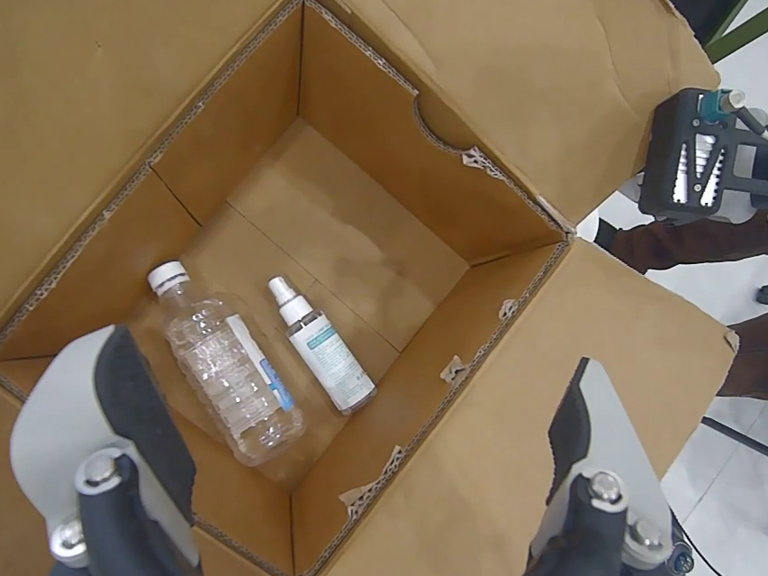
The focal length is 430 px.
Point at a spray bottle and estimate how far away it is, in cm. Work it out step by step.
Pixel: (321, 351)
Opposite edges: (274, 278), (361, 405)
Size in pixels = √((361 - 274)² + (405 - 278)²) = 154 px
Physical size ≈ 14.0 cm
Depth = focal length × physical size / size in pixels = 430 × 14.0 / 154 = 39.1 cm
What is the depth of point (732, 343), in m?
0.253
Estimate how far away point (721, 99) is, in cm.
21.8
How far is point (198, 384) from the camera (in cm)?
35.7
